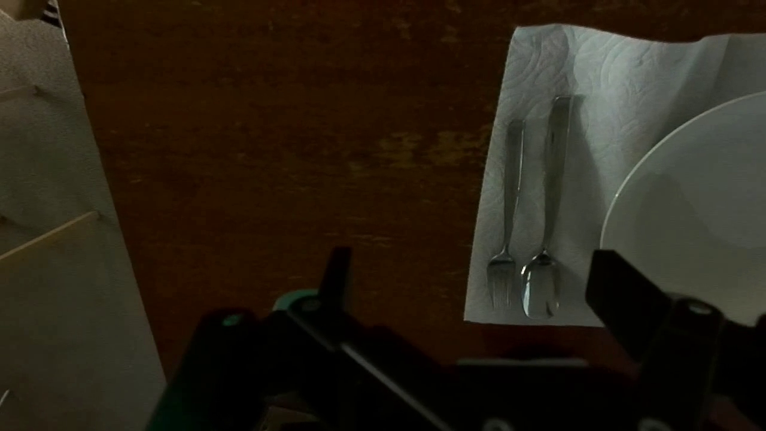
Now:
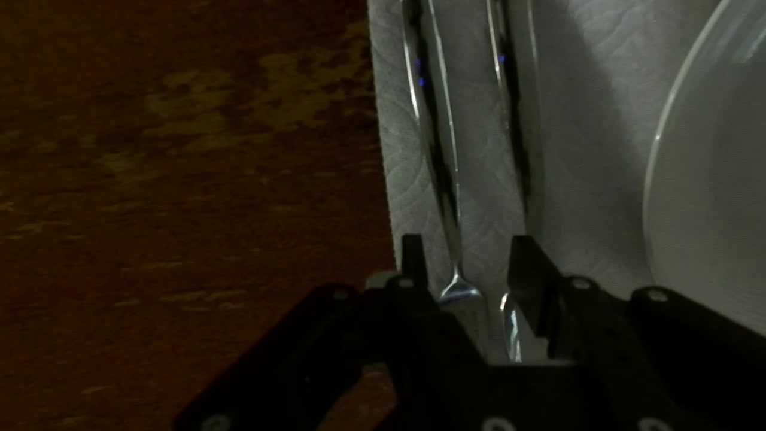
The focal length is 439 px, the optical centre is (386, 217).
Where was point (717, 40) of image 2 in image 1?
[646, 165]
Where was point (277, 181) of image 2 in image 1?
[427, 188]
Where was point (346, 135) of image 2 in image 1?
[467, 172]
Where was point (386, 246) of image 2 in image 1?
[471, 229]
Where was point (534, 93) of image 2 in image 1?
[561, 169]
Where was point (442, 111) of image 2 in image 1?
[516, 169]
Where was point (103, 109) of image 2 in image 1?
[358, 141]
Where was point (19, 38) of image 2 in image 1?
[334, 105]
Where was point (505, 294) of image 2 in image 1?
[525, 266]
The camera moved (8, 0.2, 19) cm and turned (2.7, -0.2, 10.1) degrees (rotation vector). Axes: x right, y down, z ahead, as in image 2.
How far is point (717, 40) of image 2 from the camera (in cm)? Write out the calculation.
Same point in image 1: (646, 165)
Lens distortion: small
With the camera's turn undone = (646, 165) rotated by (-2.7, 0.2, -10.1) degrees = (635, 141)
Shift in y = 141 − 40 = 101 px
Pixels from centre = 141 − 217 = -76 px
Depth = (focal length × move down − pixels from centre × move ahead) ÷ shift = (439 × 0.2 − (-76) × 19) ÷ 101 = (87.8 − (-1444)) ÷ 101 = 1531.8 ÷ 101 = 15.2 cm
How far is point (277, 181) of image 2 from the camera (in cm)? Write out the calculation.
Same point in image 1: (427, 188)
Lens distortion: small
With the camera's turn undone = (427, 188) rotated by (-2.7, 0.2, -10.1) degrees = (425, 202)
Shift in x = 425 − 277 = 148 px
Pixels from centre = 425 − 386 = 39 px
Depth = (focal length × move right − pixels from centre × move ahead) ÷ shift = (439 × 8 − 39 × 19) ÷ 148 = (3512 − 741) ÷ 148 = 2771 ÷ 148 = 18.7 cm
